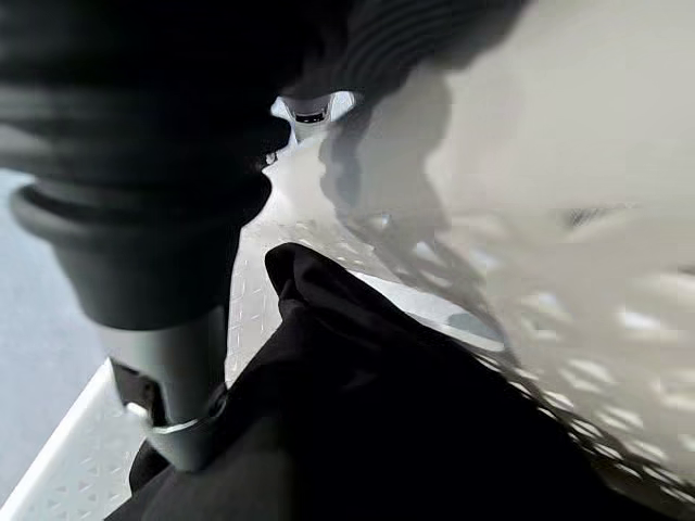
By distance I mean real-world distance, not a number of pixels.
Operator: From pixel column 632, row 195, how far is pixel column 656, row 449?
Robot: approx 51 mm
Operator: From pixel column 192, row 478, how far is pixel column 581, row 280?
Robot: approx 89 mm
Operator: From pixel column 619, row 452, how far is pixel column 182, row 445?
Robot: approx 100 mm
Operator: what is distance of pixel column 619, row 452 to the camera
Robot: About 78 mm.
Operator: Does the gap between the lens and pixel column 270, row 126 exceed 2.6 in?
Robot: no
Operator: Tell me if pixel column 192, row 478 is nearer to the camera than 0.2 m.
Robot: yes
